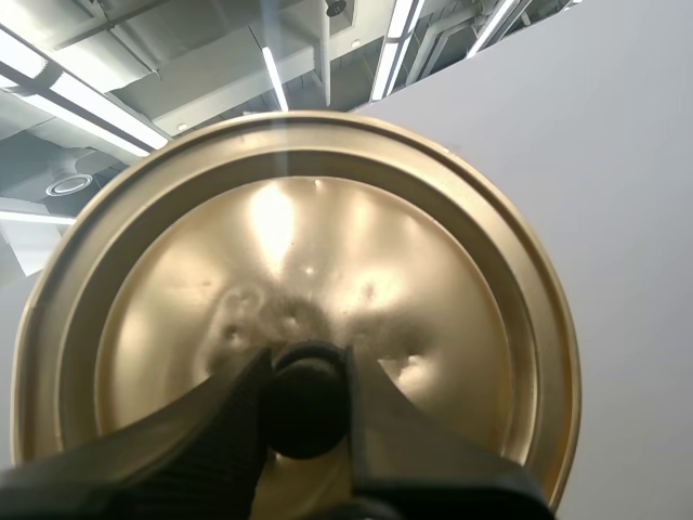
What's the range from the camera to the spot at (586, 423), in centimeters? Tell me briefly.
The distance from the camera to the spot at (586, 423) is 42.5 cm.
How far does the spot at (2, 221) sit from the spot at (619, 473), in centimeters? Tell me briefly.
The estimated distance from the spot at (2, 221) to the spot at (619, 473) is 287.3 cm.
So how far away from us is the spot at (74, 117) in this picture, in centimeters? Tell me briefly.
The spot at (74, 117) appears at a camera distance of 159.3 cm.
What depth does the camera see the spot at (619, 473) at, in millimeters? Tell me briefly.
The depth of the spot at (619, 473) is 428 mm.
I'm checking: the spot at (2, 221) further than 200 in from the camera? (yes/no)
no
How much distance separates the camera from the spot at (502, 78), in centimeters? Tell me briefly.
The estimated depth of the spot at (502, 78) from the camera is 45.1 cm.
